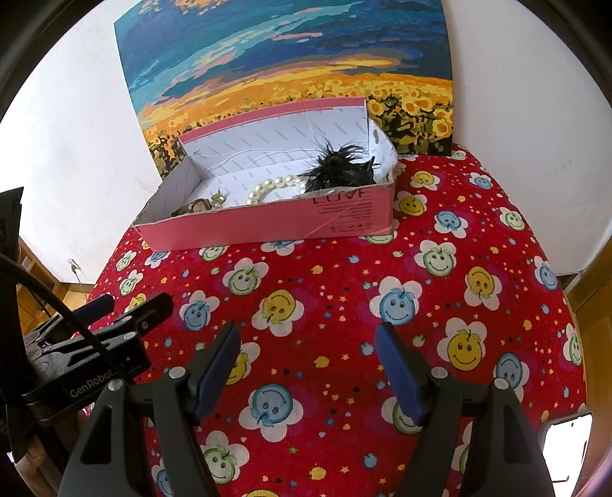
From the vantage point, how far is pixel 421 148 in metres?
0.28

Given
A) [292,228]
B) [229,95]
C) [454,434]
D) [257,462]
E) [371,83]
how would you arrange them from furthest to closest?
[229,95] → [371,83] → [292,228] → [257,462] → [454,434]

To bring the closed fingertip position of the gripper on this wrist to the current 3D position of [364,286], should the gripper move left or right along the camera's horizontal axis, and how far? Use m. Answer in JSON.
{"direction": "right", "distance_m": 0.041}

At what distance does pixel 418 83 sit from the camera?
211 millimetres

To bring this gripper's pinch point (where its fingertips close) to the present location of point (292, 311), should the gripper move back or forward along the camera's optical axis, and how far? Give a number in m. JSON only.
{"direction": "forward", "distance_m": 0.040}

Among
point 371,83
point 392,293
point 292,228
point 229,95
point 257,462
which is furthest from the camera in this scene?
point 229,95

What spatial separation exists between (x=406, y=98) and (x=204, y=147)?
297mm

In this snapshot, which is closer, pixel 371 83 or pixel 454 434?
pixel 454 434

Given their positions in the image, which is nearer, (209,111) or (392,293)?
(392,293)

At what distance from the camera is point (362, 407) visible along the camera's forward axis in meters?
0.12

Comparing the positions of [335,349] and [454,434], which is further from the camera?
[335,349]

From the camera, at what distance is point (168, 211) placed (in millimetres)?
278

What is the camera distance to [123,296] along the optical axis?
214 millimetres

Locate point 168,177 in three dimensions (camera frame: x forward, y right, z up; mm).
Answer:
(275, -196, 125)

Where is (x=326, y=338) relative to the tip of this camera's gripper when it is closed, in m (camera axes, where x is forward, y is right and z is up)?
(0.022, 0.012, -0.013)

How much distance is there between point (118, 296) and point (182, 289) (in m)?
0.11

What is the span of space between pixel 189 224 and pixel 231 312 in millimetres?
95

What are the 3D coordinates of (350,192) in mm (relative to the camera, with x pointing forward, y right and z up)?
(166, 33, 54)

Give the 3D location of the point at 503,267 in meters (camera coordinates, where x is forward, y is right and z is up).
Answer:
(0.149, 0.168, -0.002)

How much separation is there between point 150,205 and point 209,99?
17.4cm

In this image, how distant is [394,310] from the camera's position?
154mm

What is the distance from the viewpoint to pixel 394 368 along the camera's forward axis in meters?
0.09

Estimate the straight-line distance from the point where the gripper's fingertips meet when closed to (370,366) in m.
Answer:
0.05

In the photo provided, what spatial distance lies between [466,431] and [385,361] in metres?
0.08

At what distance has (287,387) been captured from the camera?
0.439 feet

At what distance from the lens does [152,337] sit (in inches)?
6.91

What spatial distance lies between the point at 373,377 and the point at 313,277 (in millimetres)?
88
